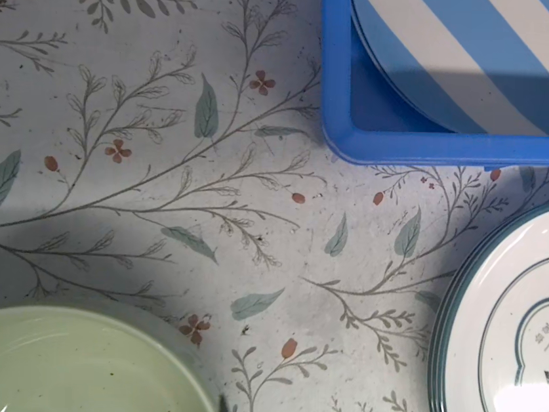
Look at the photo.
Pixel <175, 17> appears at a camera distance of 29 centimetres.
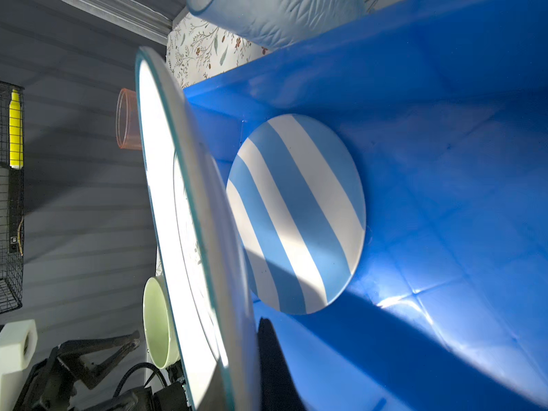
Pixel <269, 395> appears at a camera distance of 6 centimetres.
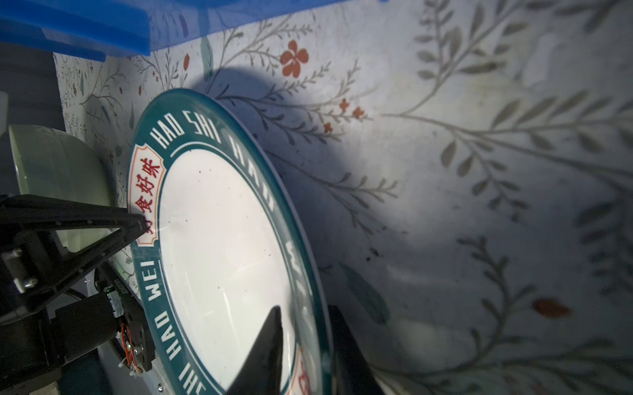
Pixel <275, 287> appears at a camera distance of 11 centimetres.
